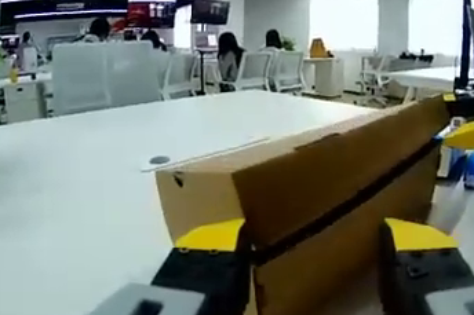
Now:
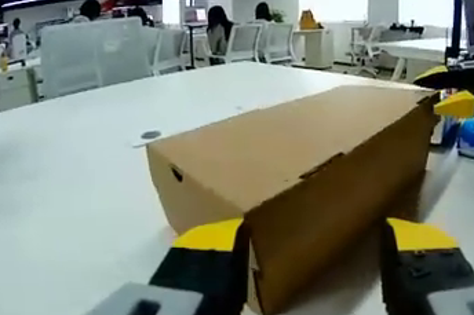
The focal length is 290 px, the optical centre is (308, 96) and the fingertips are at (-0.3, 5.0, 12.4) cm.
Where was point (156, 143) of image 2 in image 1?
[164, 168]
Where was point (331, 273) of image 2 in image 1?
[333, 302]
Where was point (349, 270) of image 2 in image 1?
[352, 301]
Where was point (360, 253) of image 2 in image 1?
[362, 284]
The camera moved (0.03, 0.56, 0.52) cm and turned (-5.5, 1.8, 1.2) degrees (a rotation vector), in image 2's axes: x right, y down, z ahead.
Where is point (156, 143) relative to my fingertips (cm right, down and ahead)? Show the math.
Same point in image 1: (164, 168)
Lens distortion: too large to triangulate
Estimated depth ≈ 21.7 cm
Right of the camera ≈ -12.8 cm
Down from the camera ≈ 3.9 cm
From the fingertips = (right, down, depth) - fingertips = (-12.8, 3.9, 21.7) - (-0.3, 5.0, 12.4) = (-12.5, -1.1, 9.3) cm
Between the fingers? no
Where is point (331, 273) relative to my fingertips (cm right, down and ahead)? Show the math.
Same point in image 1: (333, 302)
Lens distortion: too large to triangulate
Estimated depth ≈ 20.4 cm
Right of the camera ≈ 1.8 cm
Down from the camera ≈ 14.4 cm
From the fingertips = (right, down, depth) - fingertips = (1.8, 14.4, 20.4) - (-0.3, 5.0, 12.4) = (2.1, 9.4, 8.0) cm
Between the fingers? no
